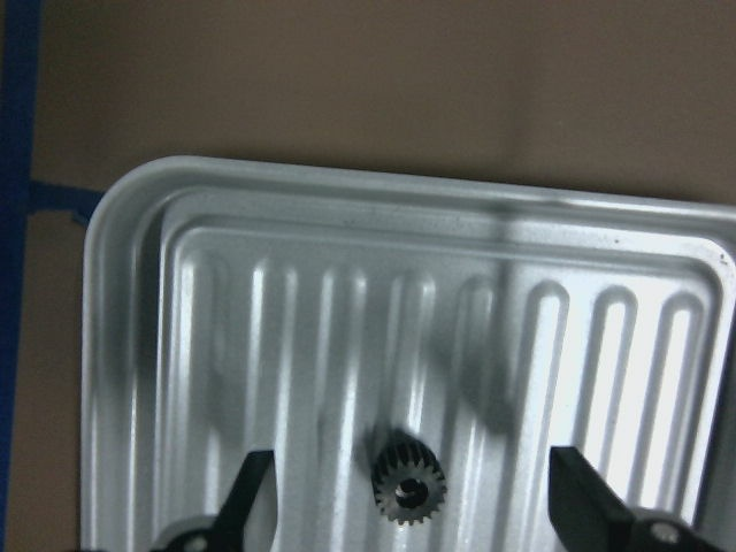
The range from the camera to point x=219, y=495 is 6.6in.
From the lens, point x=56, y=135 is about 6.0in away.
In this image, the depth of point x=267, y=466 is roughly 5.5in.
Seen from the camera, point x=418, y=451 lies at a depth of 6.3in.
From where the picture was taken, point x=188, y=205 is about 6.0in away.
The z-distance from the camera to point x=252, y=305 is 6.2in.
